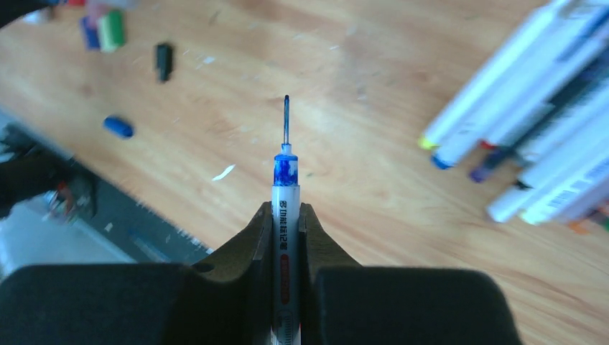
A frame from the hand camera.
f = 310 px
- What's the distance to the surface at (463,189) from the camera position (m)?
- 0.21 m
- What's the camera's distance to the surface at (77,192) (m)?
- 0.45 m
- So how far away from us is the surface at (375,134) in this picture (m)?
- 0.22 m
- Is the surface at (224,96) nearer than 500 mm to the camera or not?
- Yes
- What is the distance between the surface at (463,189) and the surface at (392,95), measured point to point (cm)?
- 8 cm
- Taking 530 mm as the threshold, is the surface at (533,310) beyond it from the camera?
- No
